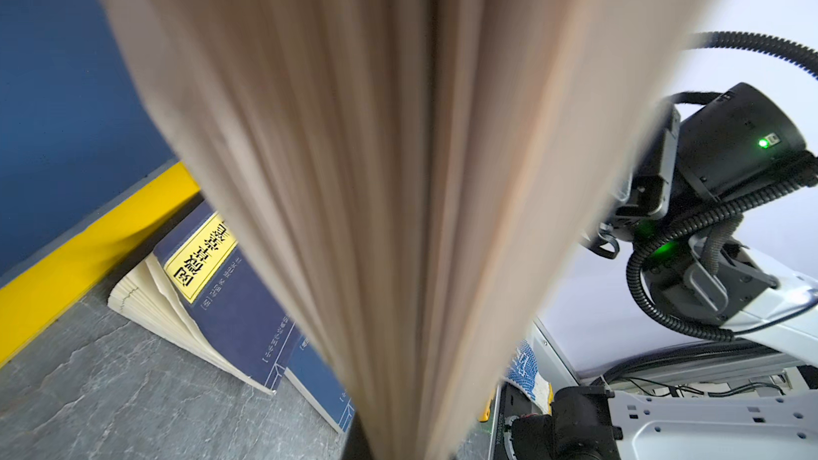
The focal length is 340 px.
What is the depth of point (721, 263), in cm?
24.8
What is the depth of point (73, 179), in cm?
23.8
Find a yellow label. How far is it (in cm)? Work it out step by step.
Pixel: (200, 256)
Endpoints: (186, 242), (216, 270)
Size in the image = √((216 − 186)² + (270 − 242)²) = 41 px
True size ≈ 3.1 cm
Distance = focal length × true size / size in the image = 340 × 3.1 / 41 = 25.7 cm
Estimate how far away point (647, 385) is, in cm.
68.6
